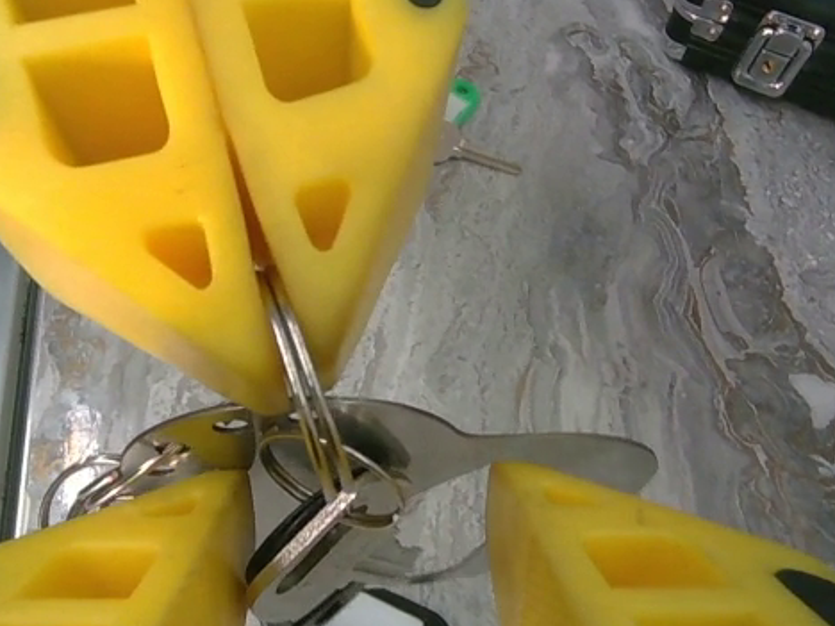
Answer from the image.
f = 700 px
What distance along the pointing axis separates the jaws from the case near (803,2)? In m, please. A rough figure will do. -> Around 0.25 m to go.
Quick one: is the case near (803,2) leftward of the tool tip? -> No
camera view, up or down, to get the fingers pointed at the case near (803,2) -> It's up.
